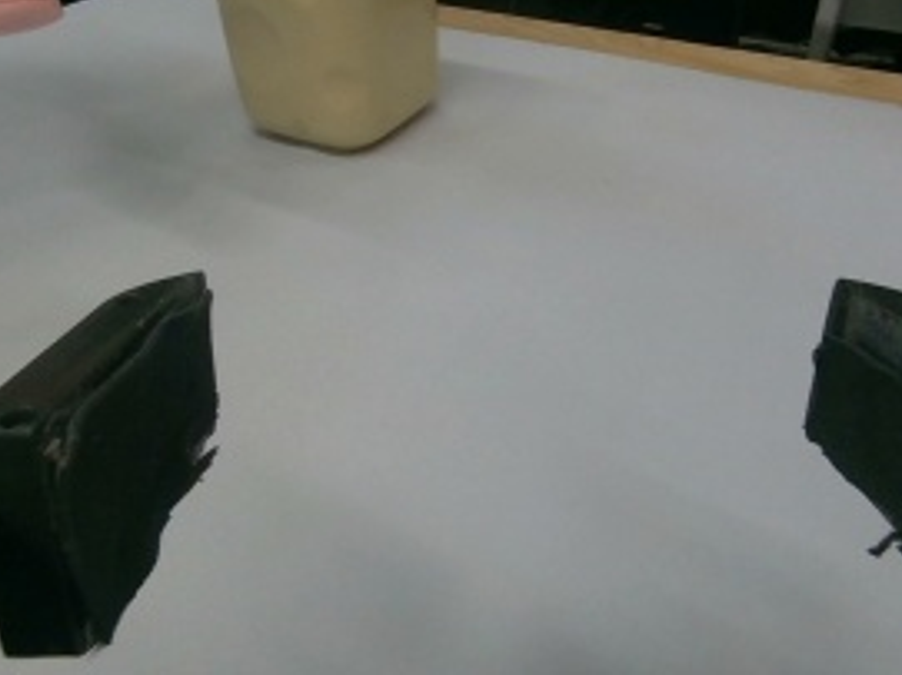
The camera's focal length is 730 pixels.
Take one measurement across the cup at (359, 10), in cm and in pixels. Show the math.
Real size ≈ 9.9 cm
Opposite edges: (225, 20), (438, 5)
Size in pixels = √((438 − 225)² + (20 − 5)²) = 214 px
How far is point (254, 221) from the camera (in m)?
0.305
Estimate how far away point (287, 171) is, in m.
0.337
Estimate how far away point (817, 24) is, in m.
1.499
